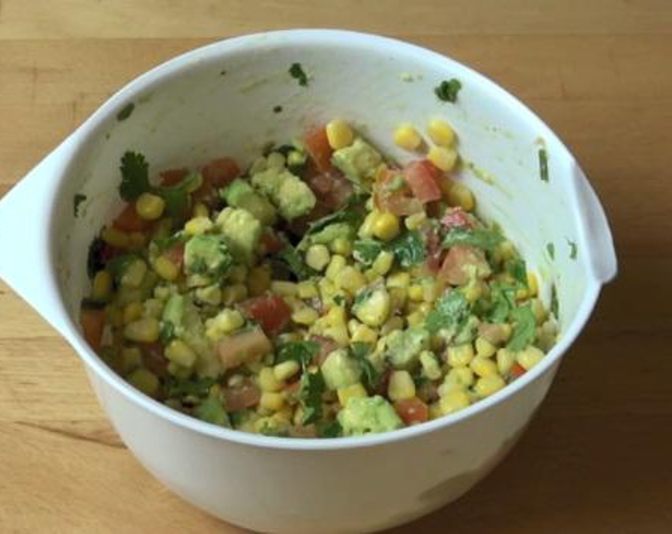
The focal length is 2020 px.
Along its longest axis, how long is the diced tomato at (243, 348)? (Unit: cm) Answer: 1.8 centimetres
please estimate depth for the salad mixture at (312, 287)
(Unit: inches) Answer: 28.4 inches
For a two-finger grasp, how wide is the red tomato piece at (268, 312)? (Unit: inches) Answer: 0.5 inches
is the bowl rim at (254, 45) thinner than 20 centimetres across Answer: yes
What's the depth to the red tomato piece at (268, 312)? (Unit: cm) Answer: 70.9 centimetres
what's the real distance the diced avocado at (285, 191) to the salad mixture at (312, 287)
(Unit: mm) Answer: 38 millimetres
